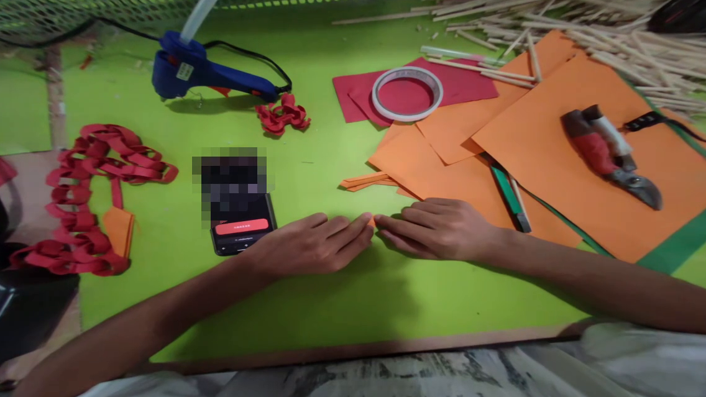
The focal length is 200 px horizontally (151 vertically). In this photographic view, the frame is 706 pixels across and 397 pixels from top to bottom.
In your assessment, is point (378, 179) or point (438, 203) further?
point (378, 179)

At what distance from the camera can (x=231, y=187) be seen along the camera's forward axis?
0.250m

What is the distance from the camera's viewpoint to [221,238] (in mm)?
243

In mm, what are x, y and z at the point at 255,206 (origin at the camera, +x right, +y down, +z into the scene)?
(-122, 15, 246)

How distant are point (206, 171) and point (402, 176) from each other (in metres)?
0.249

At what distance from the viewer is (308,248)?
17.4cm

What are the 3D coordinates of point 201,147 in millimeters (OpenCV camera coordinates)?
(-192, -84, 257)

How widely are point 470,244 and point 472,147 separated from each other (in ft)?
0.558

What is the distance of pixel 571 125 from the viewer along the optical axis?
261 millimetres

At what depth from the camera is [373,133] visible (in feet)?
0.893

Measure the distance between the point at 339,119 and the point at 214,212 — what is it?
0.227 m

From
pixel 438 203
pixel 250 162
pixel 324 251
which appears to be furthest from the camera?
pixel 250 162

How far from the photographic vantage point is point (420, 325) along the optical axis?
0.235 meters

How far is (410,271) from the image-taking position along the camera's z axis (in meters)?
0.242

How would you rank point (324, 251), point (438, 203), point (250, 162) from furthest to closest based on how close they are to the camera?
point (250, 162), point (438, 203), point (324, 251)

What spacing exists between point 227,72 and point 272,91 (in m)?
0.049

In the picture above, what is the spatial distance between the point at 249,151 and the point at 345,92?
6.47 inches

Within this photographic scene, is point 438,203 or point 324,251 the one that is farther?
point 438,203

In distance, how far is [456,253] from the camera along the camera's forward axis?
193 millimetres

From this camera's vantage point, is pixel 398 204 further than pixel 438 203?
Yes

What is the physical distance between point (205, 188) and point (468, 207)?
31.3 centimetres

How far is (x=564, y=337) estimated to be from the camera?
0.234 metres

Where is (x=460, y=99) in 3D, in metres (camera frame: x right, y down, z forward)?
(0.143, -0.173, 0.275)
